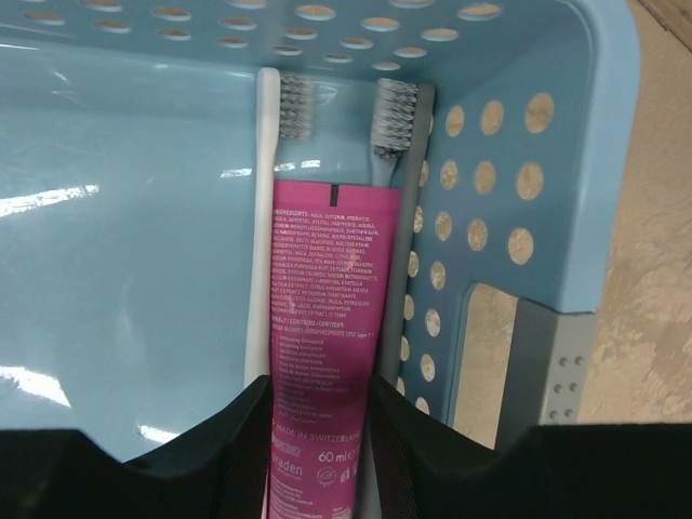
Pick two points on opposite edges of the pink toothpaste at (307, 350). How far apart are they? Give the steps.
True size ≈ 3.3 cm
Edges: (271, 349), (374, 354)
Size in pixels = √((374 - 271)² + (354 - 349)²) = 103 px
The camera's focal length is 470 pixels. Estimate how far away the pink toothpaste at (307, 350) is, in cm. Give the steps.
Distance = focal length × true size / size in pixels = 470 × 3.3 / 103 = 15.1 cm
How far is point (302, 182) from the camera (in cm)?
15.2
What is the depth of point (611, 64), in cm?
8.7
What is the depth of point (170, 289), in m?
0.154
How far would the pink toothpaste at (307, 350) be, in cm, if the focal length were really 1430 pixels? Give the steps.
Distance = focal length × true size / size in pixels = 1430 × 3.3 / 103 = 45.8 cm
